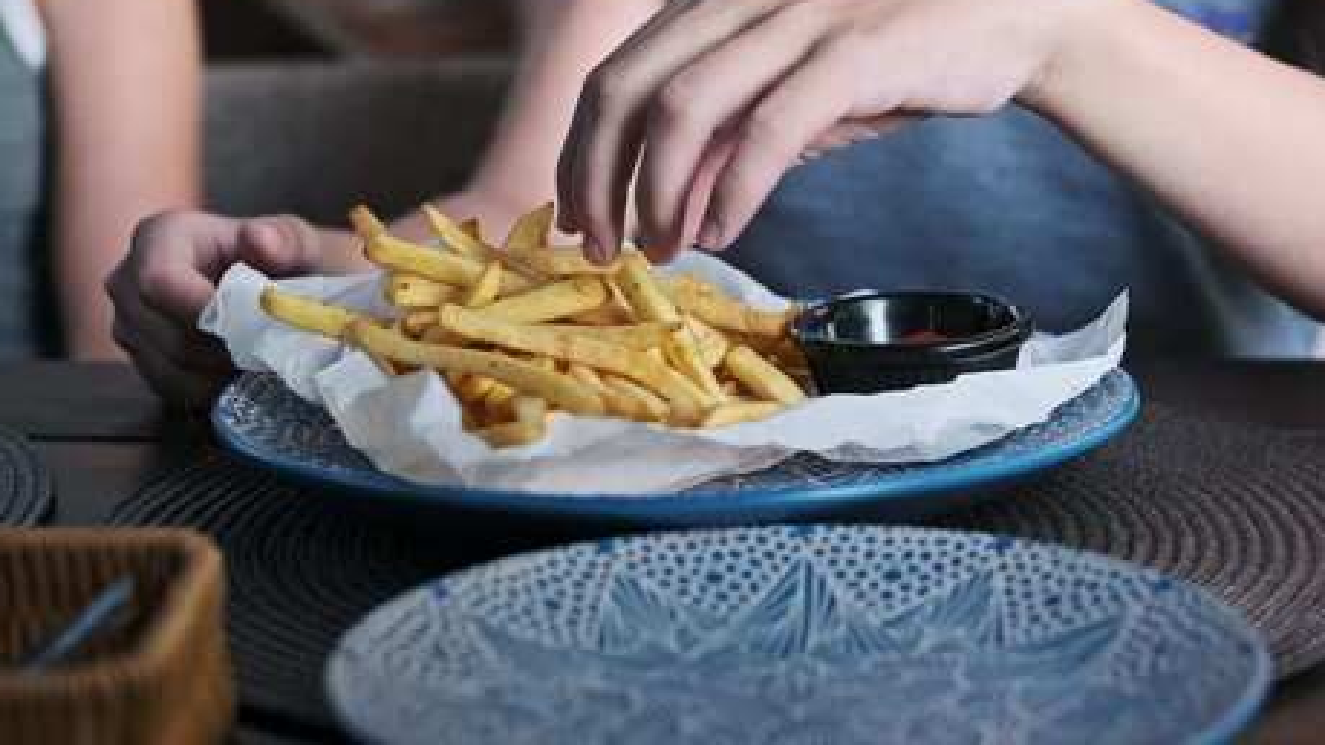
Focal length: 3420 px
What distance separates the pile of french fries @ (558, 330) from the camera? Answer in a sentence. The range from the camera to the pile of french fries @ (558, 330) is 100.1 cm.
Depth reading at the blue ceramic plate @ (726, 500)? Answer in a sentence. From the viewpoint of this photo, the blue ceramic plate @ (726, 500) is 93.7 cm away.
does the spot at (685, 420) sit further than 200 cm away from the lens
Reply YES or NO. NO
